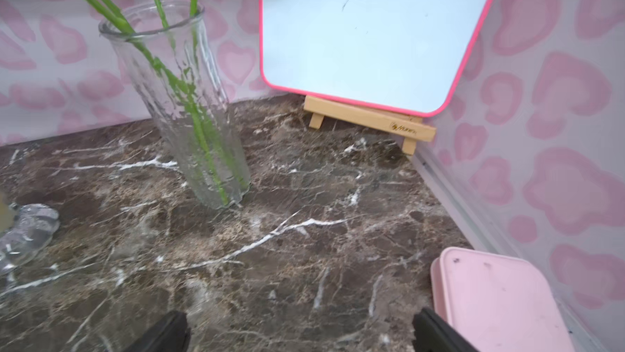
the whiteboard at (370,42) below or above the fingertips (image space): above
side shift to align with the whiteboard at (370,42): 3.8 in to the right
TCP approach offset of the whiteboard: 11.8 in
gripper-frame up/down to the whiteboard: 4.4 in up
